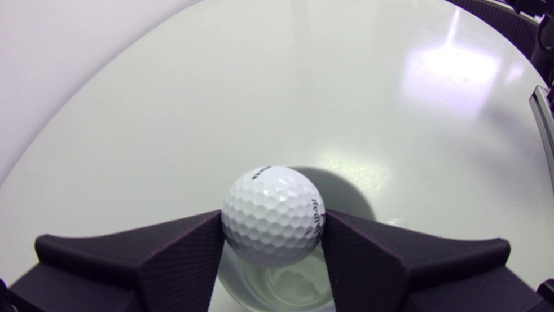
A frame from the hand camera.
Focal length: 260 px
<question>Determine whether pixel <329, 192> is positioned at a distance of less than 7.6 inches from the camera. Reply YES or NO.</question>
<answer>YES.</answer>
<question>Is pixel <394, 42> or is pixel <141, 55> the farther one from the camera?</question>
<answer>Pixel <141, 55>.</answer>
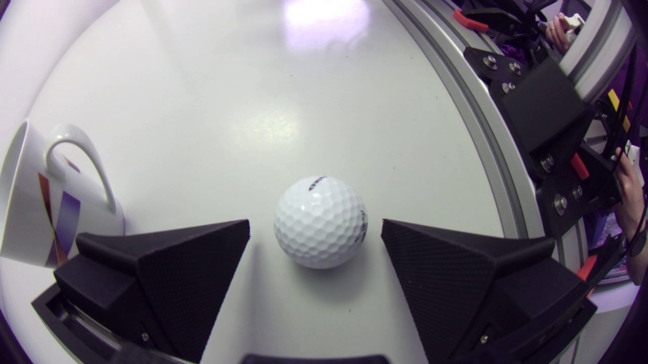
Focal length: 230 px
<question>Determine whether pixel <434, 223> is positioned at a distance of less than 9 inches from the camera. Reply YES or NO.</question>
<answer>YES.</answer>
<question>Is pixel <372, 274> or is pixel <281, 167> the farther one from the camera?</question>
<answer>Pixel <281, 167>.</answer>
